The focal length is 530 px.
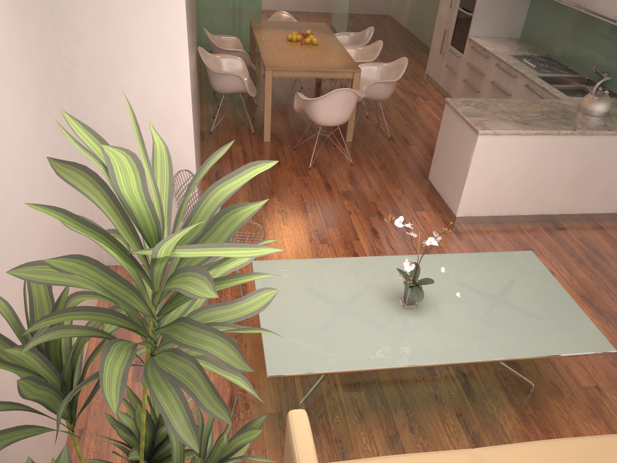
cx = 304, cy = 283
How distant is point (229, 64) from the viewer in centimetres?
611

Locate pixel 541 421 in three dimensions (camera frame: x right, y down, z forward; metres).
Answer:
(1.39, 0.81, 3.13)

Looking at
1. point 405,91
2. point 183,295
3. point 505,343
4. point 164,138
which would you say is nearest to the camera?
point 183,295

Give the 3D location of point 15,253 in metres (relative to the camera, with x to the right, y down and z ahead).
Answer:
(-1.20, -0.12, 2.21)

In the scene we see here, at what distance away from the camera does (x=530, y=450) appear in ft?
8.05

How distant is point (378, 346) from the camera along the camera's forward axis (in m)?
2.73

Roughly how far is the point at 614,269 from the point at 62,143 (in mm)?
4254

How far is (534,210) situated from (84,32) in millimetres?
3898

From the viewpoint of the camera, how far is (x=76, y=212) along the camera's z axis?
10.6 feet

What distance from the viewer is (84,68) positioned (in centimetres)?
314

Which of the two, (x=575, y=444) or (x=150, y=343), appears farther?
(x=575, y=444)

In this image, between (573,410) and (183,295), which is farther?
(573,410)

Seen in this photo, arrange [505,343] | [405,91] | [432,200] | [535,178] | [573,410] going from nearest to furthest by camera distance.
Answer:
[505,343] → [573,410] → [535,178] → [432,200] → [405,91]

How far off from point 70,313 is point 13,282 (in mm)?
1284

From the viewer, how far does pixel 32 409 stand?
1.57 m

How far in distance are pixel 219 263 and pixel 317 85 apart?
707cm

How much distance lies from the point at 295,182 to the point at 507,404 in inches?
118

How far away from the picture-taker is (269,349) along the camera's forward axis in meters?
2.66

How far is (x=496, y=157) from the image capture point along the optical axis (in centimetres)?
445

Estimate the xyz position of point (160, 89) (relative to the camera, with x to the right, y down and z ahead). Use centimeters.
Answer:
(-89, -120, 328)

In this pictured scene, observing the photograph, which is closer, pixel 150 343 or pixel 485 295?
pixel 150 343

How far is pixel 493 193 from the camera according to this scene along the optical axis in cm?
468

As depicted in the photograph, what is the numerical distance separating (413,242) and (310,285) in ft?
5.77
